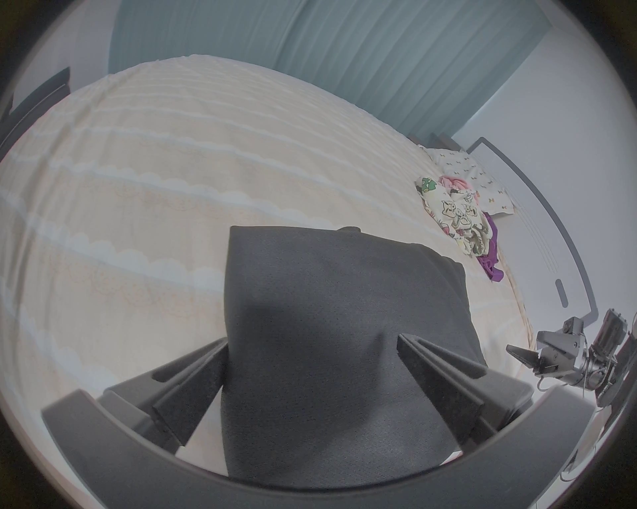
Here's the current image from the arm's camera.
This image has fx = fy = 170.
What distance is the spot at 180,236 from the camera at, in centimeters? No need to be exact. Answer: 10
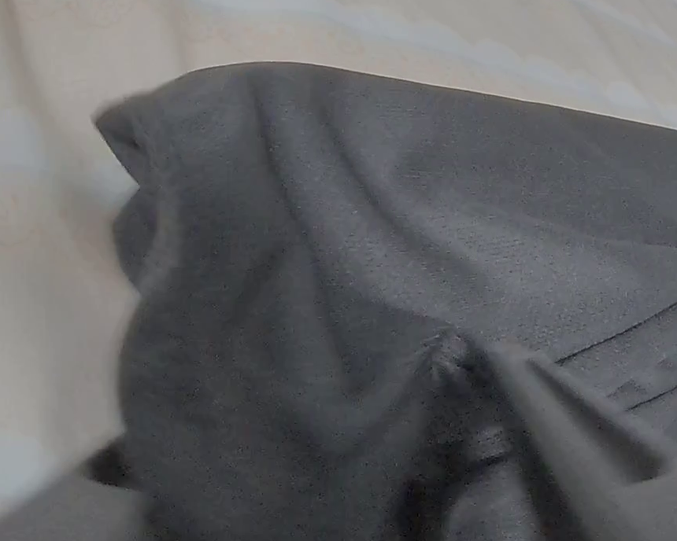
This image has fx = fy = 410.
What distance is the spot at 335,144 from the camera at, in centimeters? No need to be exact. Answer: 12
